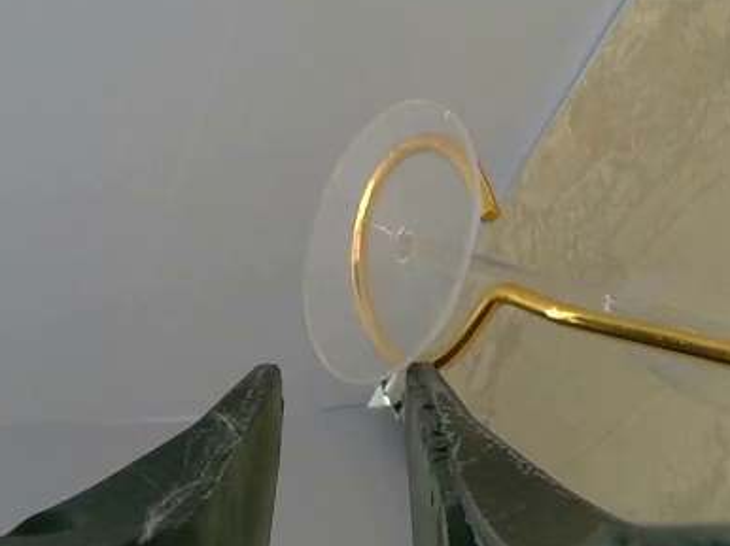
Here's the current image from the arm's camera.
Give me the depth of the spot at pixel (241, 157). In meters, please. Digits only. 0.459
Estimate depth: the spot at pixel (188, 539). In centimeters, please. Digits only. 7.0
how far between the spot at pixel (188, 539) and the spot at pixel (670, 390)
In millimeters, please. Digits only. 417
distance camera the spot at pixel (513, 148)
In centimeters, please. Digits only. 53.9
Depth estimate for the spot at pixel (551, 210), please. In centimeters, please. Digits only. 51.6
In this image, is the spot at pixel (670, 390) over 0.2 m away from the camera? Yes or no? yes
